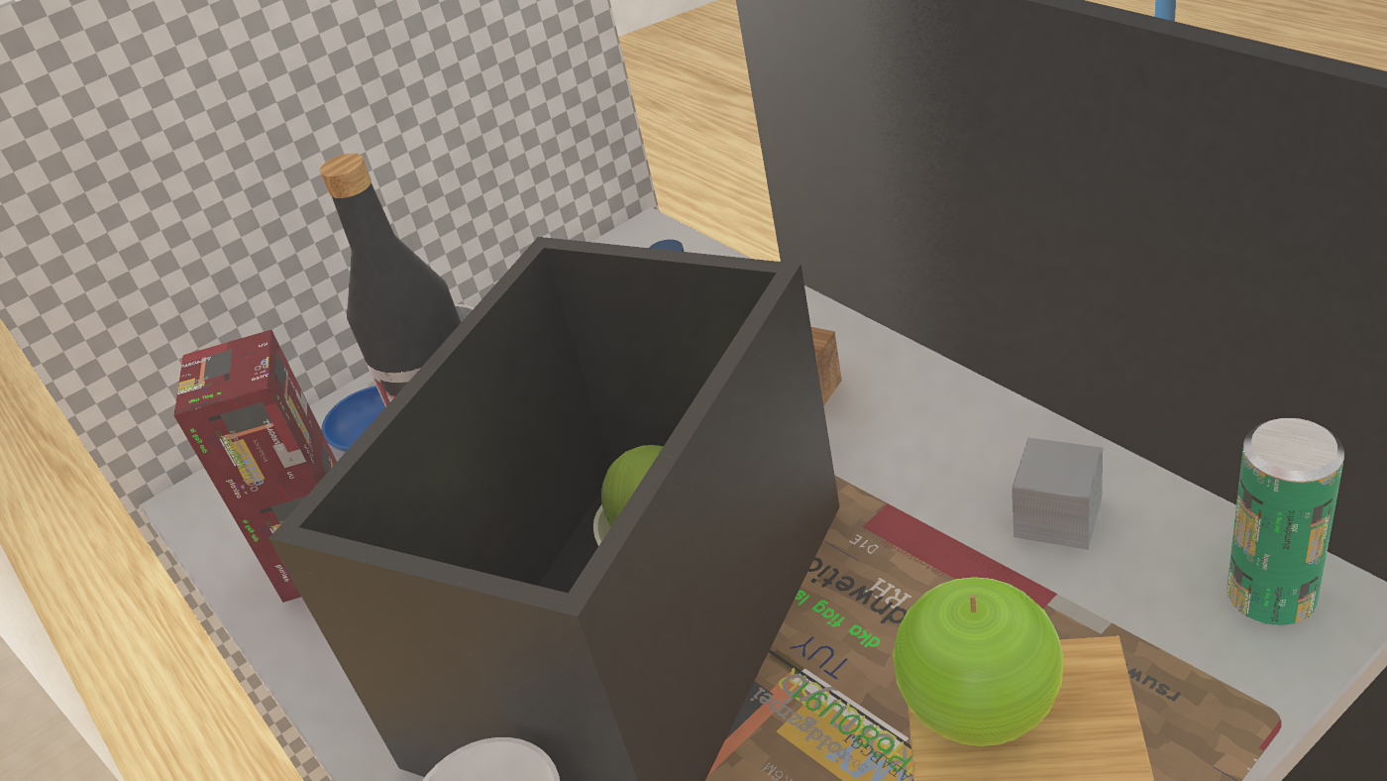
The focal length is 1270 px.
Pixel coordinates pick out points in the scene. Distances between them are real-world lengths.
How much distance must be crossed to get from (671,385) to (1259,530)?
1.308 ft

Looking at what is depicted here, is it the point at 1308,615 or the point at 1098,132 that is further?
the point at 1098,132

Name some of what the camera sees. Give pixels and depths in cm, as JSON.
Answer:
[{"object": "box", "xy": [253, 438], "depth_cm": 88.5}]

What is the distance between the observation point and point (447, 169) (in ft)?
3.84

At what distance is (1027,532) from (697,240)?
20.13 inches

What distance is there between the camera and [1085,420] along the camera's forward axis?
1.23 m

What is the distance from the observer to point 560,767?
2.406 feet

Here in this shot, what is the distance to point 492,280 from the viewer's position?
125.3cm

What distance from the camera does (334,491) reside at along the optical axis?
2.384ft

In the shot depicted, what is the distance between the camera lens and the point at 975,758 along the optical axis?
62.3cm

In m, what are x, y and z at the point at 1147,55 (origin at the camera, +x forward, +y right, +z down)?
(0.945, 0.337, -0.249)

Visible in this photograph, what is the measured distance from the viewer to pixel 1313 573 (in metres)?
0.77

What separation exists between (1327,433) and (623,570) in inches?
16.34

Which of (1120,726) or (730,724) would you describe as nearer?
(1120,726)

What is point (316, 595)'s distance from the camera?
0.72m

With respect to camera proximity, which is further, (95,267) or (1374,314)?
(95,267)

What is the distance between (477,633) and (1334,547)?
2.470ft

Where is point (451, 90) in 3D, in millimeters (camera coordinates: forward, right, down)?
(1140, -217, -268)
